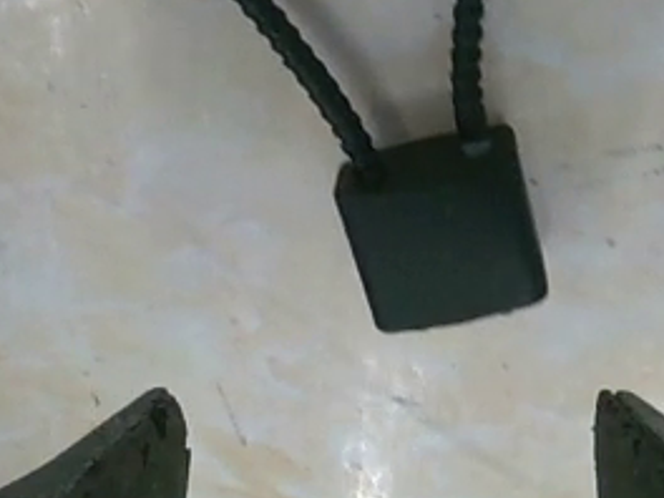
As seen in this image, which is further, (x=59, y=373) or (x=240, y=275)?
(x=59, y=373)

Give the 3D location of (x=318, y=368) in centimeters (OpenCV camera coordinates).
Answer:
(-0.3, 2.7, 21.9)

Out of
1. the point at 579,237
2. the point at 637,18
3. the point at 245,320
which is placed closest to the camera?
the point at 637,18

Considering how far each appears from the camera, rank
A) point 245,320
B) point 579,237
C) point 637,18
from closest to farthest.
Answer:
point 637,18
point 579,237
point 245,320

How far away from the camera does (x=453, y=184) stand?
0.551ft

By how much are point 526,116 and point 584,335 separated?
5.2 cm

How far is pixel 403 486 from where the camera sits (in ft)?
0.78

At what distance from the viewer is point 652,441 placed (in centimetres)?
11.6

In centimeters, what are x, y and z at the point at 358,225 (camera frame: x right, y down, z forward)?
(0.5, -0.4, 17.5)

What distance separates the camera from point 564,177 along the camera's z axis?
7.29 inches

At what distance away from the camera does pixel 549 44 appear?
0.17 m

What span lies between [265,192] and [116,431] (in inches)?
3.16

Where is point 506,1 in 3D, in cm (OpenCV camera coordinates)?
(3.0, -4.2, 16.9)

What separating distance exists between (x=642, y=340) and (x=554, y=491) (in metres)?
0.05

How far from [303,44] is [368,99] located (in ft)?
0.06

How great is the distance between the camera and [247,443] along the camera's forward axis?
9.25 inches

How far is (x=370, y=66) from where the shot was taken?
0.18m

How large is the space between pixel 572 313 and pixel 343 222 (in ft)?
0.18

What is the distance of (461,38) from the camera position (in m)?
0.16

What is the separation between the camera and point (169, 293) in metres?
0.21

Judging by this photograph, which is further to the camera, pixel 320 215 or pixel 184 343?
pixel 184 343

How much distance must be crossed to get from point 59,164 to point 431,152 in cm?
7.6
